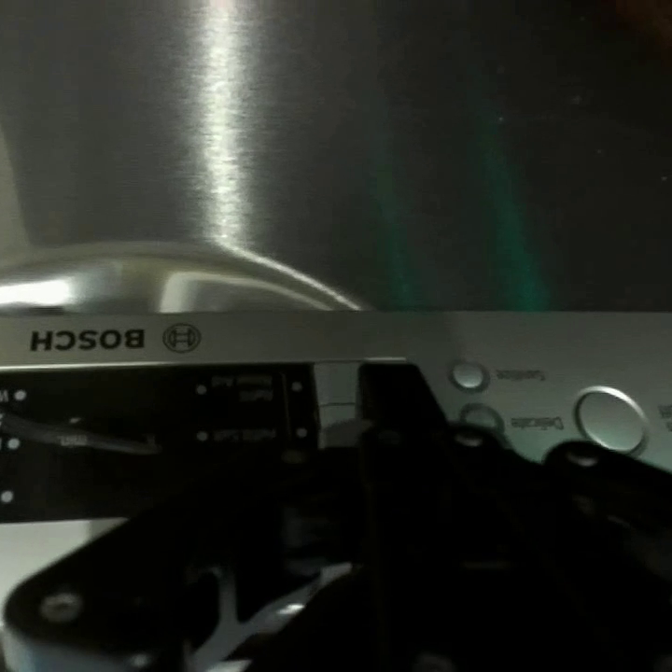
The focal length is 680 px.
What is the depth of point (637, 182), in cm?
30.8
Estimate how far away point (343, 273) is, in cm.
26.0
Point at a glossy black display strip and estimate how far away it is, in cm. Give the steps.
Pixel: (110, 435)
Edge pixels: (87, 369), (94, 517)
Span in pixels = √((94 − 87)² + (517 − 369)²) = 148 px
True span ≈ 4.4 cm
Depth = focal length × true span / span in pixels = 680 × 4.4 / 148 = 20.2 cm
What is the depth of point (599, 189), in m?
0.303
